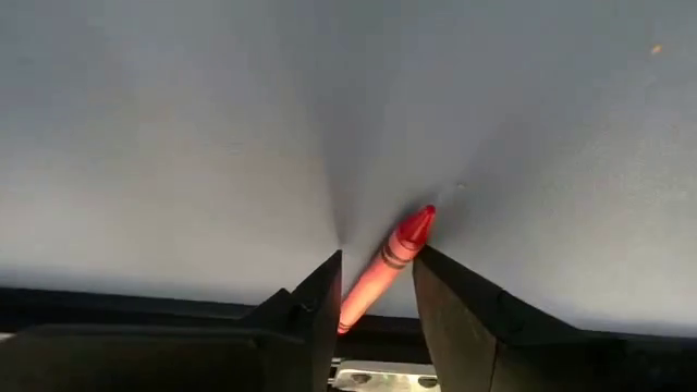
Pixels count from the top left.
### How far does pixel (71, 260) lie from the point of view of this shot? Answer in millimeters.
117 millimeters

### dist pixel (129, 20) to pixel (294, 301)? Answer in millimeters.
58 millimeters

### Need depth of pixel (263, 119) from the camera. Answer in millimeters.
75 millimeters

### nearer the camera? pixel (26, 314) or pixel (129, 20)
pixel (129, 20)

